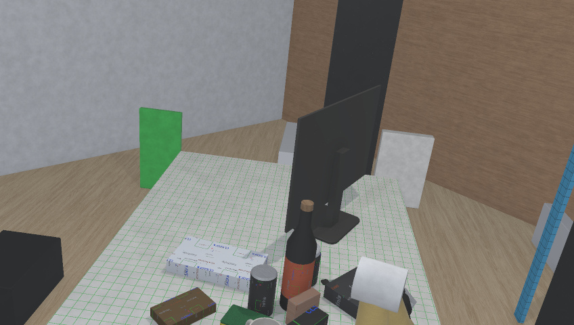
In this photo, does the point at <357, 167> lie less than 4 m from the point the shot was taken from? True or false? True
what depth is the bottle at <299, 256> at 1.21 m
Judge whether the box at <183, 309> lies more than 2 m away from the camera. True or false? False
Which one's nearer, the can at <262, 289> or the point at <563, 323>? The can at <262, 289>
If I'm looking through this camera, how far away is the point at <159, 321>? 1.18 m
